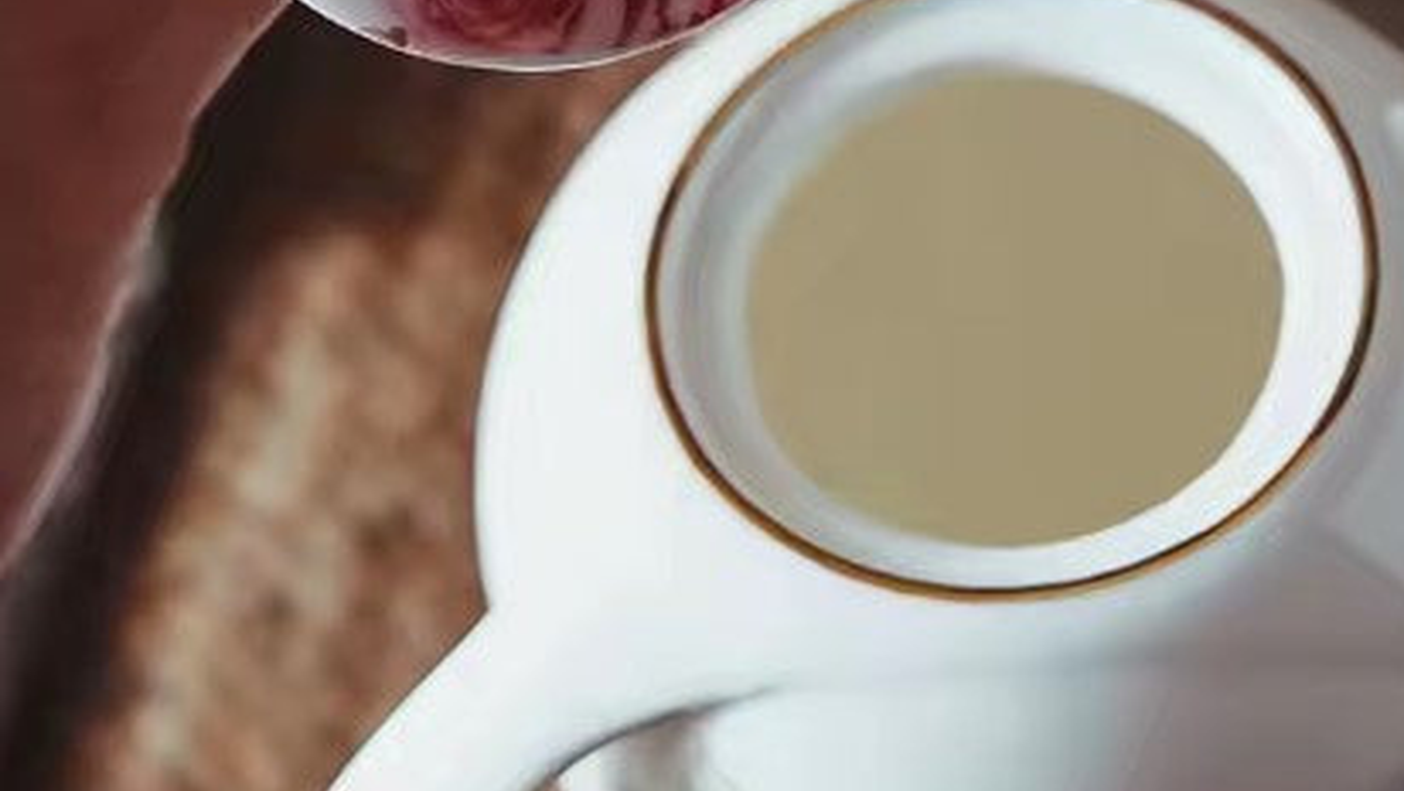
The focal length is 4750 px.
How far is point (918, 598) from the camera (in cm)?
45.9
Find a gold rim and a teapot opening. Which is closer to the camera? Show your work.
Gold rim: pixel (1054, 584), depth ≈ 45.8 cm
Teapot opening: pixel (1013, 301), depth ≈ 53.4 cm
Compare the depths: 45.8 < 53.4
Closer: gold rim
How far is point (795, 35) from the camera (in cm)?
49.8
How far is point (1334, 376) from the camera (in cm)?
46.5
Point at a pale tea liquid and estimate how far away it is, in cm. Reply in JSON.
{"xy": [1013, 308], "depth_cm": 53.4}
